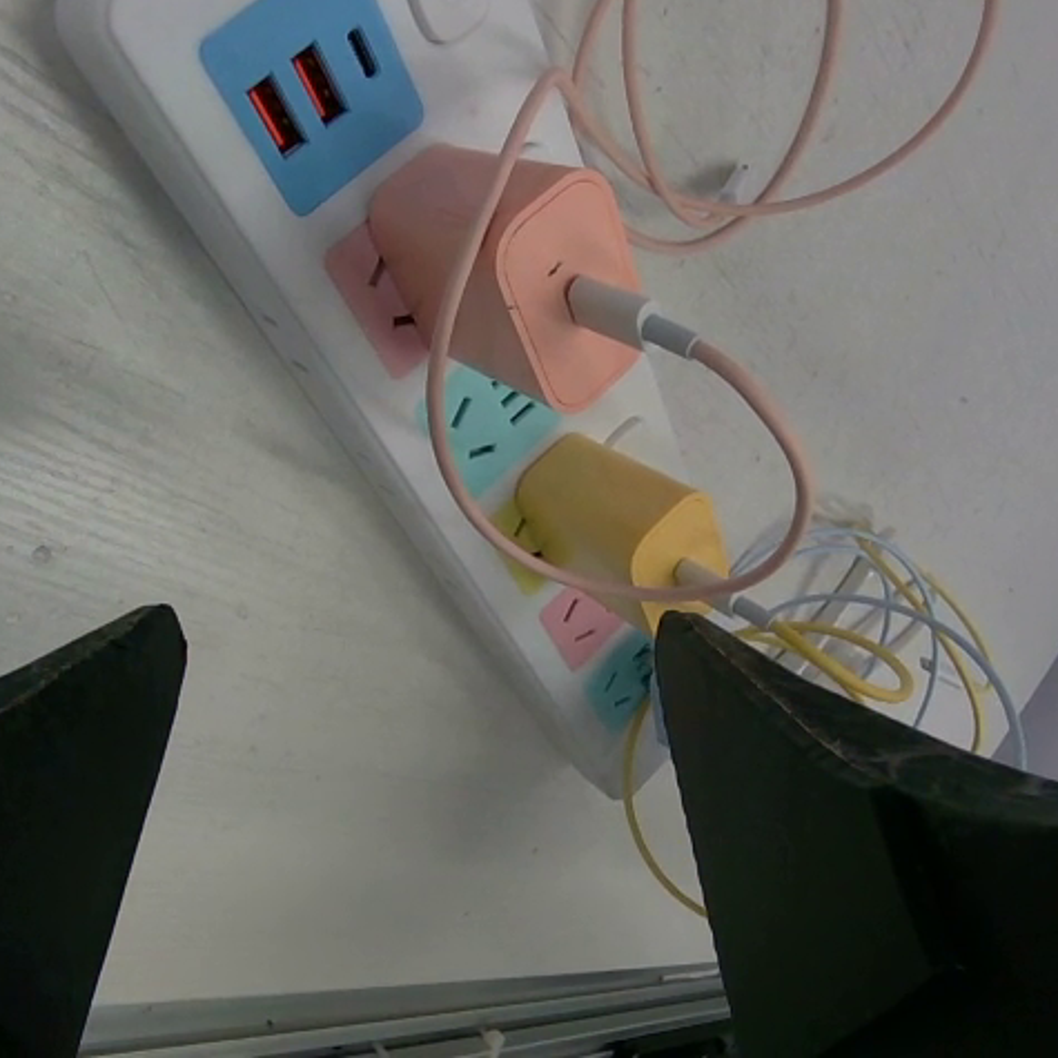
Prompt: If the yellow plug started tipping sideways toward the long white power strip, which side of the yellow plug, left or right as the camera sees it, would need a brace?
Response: left

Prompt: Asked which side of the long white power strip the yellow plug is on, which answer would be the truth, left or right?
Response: right

